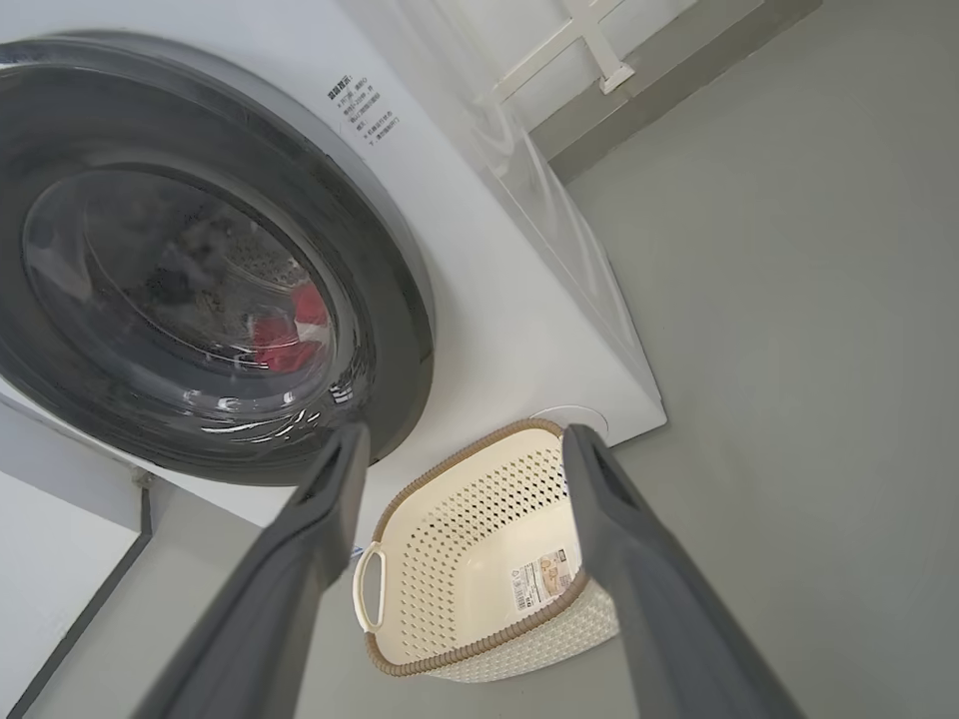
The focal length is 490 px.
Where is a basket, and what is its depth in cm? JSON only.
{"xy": [492, 602], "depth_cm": 58.7}
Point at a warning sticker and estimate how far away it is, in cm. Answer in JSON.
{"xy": [541, 577], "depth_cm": 56.1}
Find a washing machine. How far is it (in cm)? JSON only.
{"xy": [168, 208], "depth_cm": 48.1}
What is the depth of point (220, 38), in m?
0.310
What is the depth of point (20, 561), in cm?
160.2
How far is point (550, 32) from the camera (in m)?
1.030
